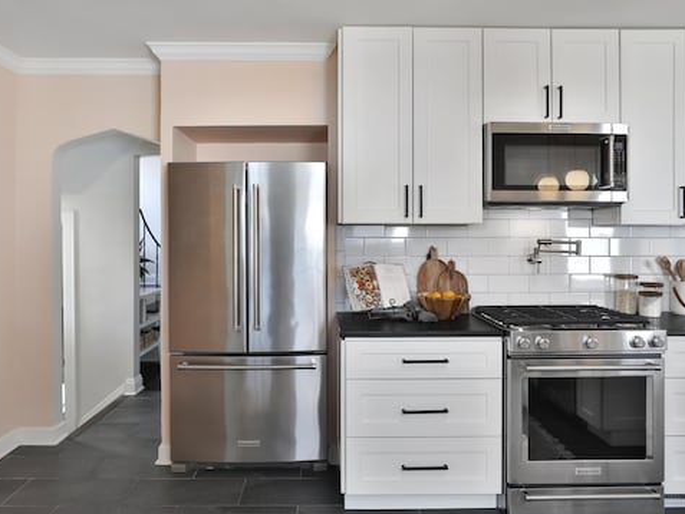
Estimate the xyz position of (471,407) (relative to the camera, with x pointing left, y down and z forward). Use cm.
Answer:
(-63, 73, 261)

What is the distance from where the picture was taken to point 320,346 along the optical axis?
316cm

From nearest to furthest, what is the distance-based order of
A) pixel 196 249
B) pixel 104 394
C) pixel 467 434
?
1. pixel 467 434
2. pixel 196 249
3. pixel 104 394

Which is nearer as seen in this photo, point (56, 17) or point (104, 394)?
point (56, 17)

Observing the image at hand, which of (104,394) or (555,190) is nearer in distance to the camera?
(555,190)

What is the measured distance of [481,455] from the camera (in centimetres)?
261

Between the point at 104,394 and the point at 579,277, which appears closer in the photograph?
the point at 579,277

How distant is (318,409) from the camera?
3.16 metres

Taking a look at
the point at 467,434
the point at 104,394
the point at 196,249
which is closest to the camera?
the point at 467,434

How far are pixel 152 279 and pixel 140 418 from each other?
3.04 m

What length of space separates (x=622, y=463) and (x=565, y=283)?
1097 millimetres

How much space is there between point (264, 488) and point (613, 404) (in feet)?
6.16

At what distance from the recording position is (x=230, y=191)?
315 cm

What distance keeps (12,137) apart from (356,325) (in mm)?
2585

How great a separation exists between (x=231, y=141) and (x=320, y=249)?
1131 mm

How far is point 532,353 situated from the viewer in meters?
2.54

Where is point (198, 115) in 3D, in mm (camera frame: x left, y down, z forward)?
(859, -852, 3381)

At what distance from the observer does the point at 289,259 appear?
314 cm

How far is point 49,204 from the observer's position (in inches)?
147

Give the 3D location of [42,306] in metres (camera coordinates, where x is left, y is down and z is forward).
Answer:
(1.95, 0.32, 3.72)

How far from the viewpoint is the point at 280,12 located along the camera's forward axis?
2.85 metres

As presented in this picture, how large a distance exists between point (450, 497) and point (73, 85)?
11.1 ft

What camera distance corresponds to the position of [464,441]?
2.62 meters
